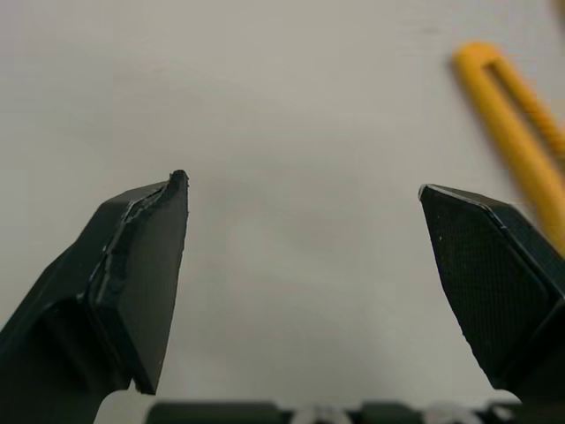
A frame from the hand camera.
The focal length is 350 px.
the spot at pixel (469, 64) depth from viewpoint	19.8 cm
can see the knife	Yes
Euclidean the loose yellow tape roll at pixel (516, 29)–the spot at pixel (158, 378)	Not found
